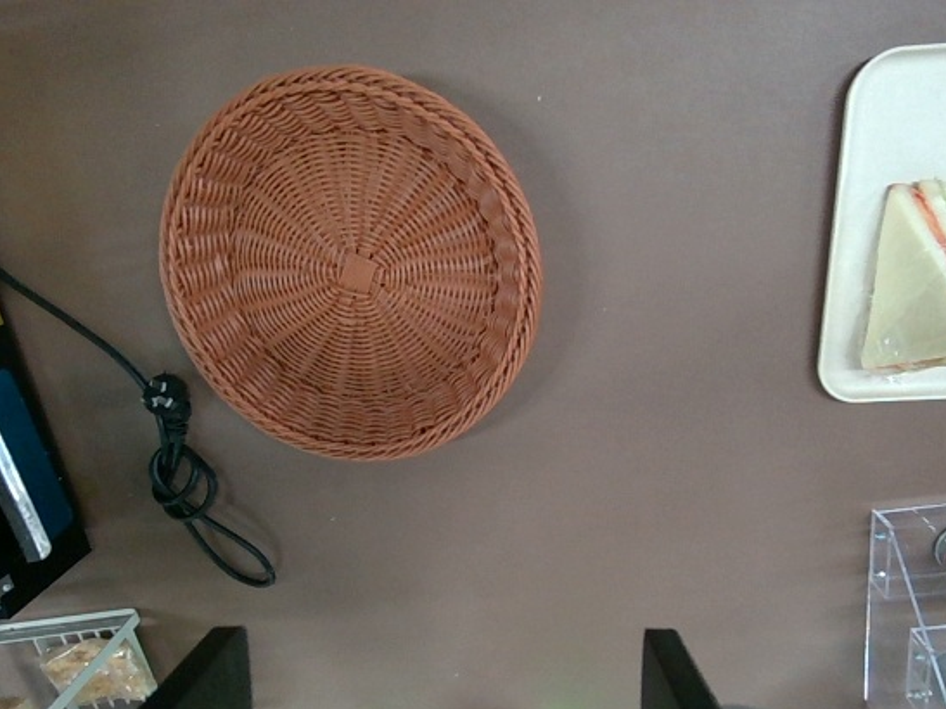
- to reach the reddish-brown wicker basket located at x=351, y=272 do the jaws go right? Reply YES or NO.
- NO.
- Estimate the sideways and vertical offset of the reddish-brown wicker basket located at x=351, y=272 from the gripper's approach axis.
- 0.106 meters left and 0.110 meters up.
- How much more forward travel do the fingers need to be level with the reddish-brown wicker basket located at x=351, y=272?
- 0.402 meters.
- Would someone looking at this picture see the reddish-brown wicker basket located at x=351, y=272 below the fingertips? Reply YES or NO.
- NO.
